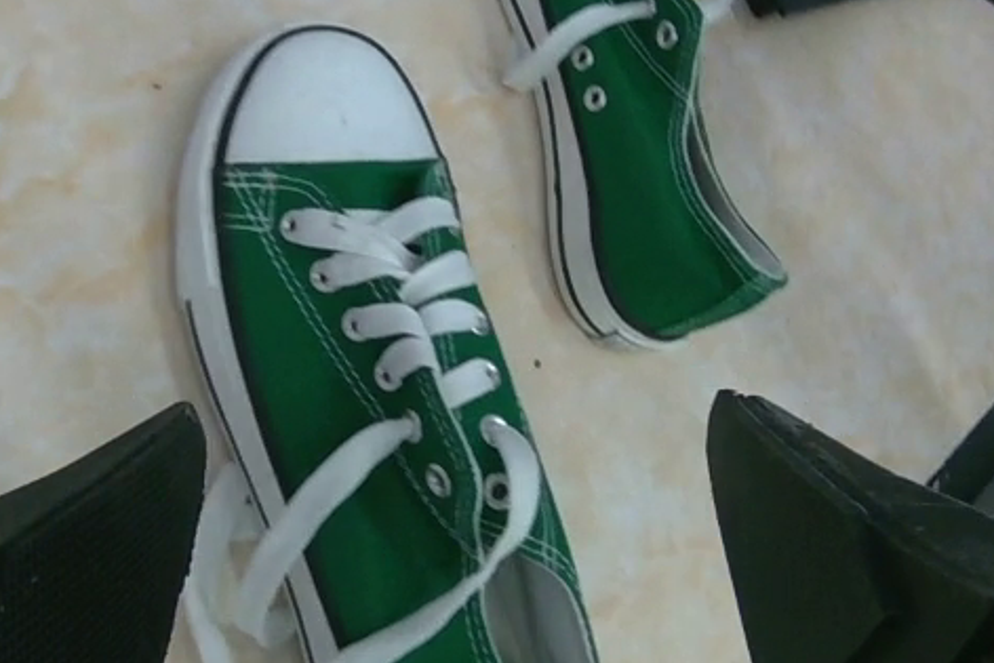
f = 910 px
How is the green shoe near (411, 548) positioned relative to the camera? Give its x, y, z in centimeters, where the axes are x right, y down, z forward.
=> (-1.6, 6.9, 25.2)
